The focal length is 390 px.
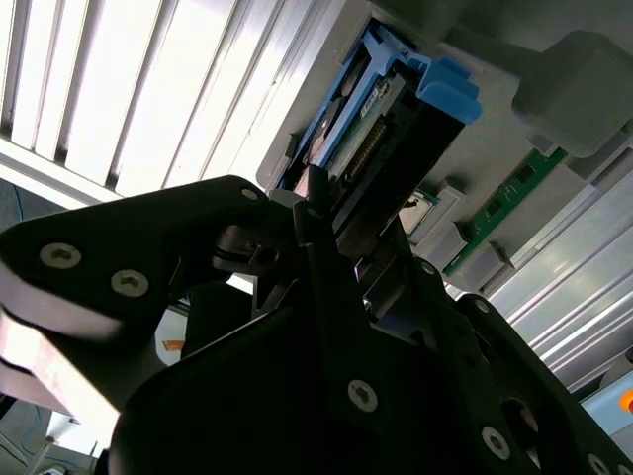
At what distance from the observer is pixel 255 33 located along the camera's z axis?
0.24 meters

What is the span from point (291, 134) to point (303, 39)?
5.9cm

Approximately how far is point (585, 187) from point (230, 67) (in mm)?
259

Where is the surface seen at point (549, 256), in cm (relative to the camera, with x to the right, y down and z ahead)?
(19.0, 1.7, 31.5)

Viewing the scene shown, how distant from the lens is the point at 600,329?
35.4cm

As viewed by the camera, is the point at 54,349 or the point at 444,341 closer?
the point at 54,349

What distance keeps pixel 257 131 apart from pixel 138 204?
0.20 m

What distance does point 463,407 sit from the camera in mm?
72

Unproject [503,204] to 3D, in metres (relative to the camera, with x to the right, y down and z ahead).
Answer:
(0.129, -0.021, 0.267)

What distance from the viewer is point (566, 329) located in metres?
0.36

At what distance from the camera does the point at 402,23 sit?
0.705ft

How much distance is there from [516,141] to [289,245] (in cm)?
21.8

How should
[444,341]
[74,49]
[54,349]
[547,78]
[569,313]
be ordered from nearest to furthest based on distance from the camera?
1. [54,349]
2. [444,341]
3. [547,78]
4. [74,49]
5. [569,313]

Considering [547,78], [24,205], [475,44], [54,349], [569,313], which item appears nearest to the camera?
[54,349]

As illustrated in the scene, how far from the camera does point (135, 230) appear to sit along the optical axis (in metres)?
0.08

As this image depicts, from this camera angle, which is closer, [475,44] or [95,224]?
[95,224]

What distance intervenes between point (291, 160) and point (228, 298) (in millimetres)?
159

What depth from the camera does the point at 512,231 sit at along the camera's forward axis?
0.30 metres

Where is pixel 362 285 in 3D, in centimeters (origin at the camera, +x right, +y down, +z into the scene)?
(1.7, 1.8, 14.0)

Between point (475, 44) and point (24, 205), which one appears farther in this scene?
point (24, 205)

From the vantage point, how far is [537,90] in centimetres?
12.2

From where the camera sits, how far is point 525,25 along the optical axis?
0.23m

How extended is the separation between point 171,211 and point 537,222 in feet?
0.93
